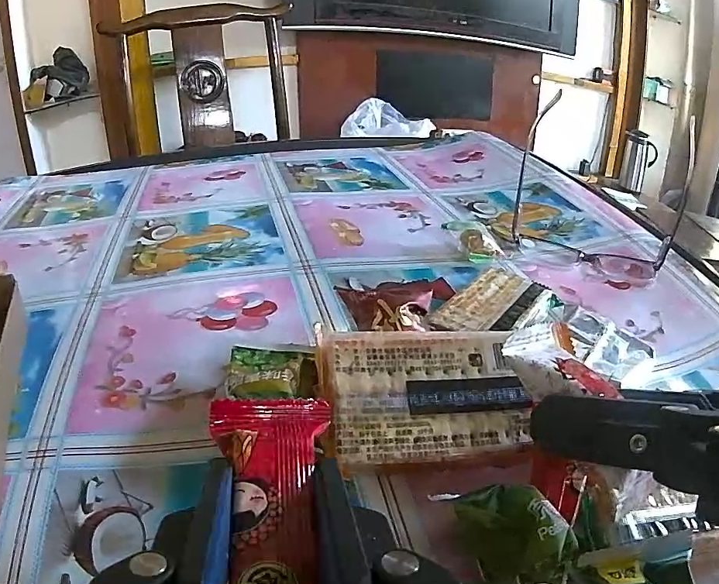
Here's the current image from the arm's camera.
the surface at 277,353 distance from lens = 21 cm
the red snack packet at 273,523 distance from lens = 10 cm
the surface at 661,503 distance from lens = 15 cm
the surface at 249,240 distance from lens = 37 cm
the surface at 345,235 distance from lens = 38 cm
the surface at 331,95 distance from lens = 160 cm
